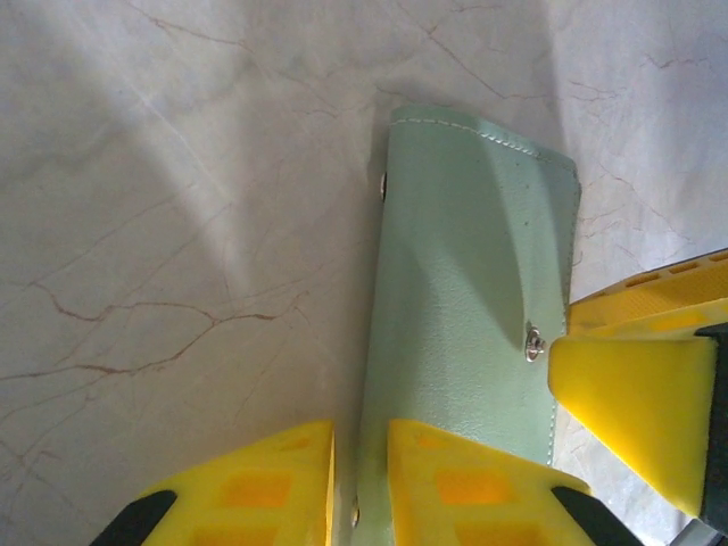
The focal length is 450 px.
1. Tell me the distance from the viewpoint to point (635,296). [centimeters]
13.3 centimeters.
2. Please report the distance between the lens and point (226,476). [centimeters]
6.8 centimeters.
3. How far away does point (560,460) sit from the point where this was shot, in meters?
0.162 meters.
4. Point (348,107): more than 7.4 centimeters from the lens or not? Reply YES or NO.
YES.
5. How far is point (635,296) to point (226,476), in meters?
0.124 meters.
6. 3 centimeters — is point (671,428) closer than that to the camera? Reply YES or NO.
NO.
